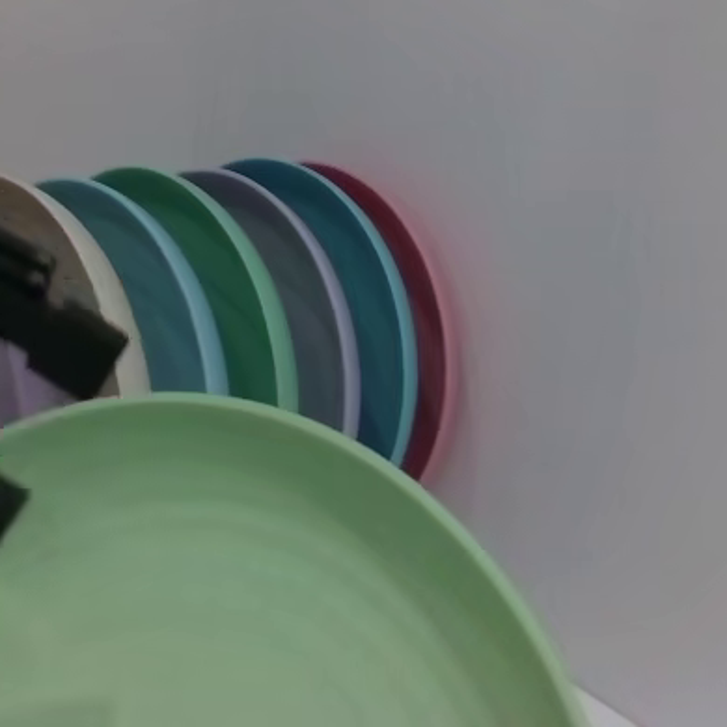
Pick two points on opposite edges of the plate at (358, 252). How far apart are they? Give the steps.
True span ≈ 13.8 cm
Opposite edges: (286, 162), (411, 423)
Apparent span = √((411 - 286)² + (423 - 162)²) = 289 px
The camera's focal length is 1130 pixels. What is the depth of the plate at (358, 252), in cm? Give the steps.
Depth = focal length × true span / apparent span = 1130 × 13.8 / 289 = 54.0 cm
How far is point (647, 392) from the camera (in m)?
0.49
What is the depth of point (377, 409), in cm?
50.2
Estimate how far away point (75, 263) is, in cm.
41.1
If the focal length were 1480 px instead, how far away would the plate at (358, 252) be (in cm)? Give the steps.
Depth = focal length × true span / apparent span = 1480 × 13.8 / 289 = 70.7 cm
